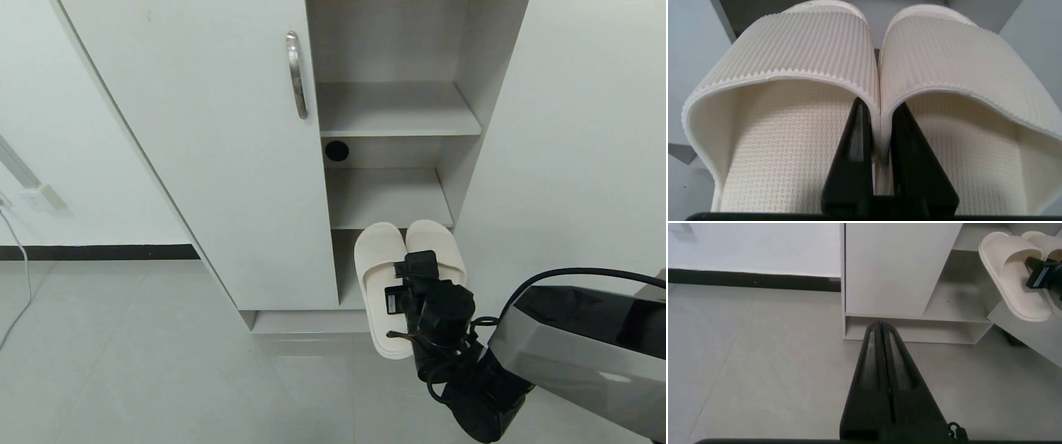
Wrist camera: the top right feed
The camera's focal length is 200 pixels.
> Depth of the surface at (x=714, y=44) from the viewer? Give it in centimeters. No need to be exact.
The depth is 21 cm.
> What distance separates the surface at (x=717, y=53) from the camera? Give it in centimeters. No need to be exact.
Roughly 22 cm from the viewpoint.
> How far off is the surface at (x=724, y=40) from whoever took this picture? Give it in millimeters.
Roughly 212 mm.
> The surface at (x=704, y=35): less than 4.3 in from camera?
no
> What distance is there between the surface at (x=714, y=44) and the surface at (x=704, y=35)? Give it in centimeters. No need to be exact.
It comes to 1 cm.
